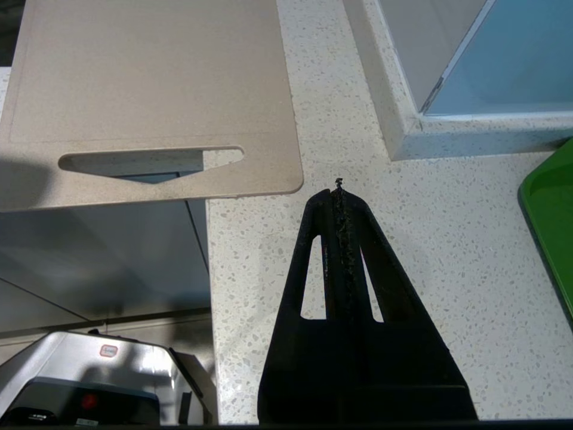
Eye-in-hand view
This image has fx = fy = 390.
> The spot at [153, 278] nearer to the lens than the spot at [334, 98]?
nope
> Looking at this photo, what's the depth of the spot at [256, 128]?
About 354 mm.
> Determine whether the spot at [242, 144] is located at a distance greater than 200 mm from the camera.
yep
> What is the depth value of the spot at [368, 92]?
Maybe 396 mm.
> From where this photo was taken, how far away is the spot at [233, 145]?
It's roughly 345 mm from the lens.
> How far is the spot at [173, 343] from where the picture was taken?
The depth is 1190 mm.
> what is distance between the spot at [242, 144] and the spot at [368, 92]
roughly 148 mm
